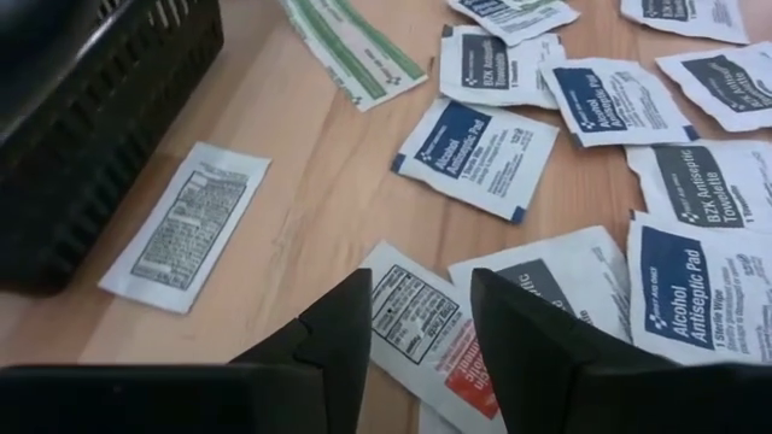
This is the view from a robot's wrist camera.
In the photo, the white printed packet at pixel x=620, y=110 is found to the right of the gripper.
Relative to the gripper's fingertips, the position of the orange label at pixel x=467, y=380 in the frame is lower.
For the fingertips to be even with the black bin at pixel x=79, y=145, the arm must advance 1.4 cm.
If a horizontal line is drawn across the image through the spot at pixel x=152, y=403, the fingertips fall above it.
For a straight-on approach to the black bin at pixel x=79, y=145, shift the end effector 9.8 cm left and 3.8 cm up.
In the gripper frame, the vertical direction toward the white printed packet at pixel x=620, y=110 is up.
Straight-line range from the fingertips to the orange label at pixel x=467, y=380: 2.8 cm.
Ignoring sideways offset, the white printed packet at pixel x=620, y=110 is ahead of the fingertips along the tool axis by 6.6 cm.
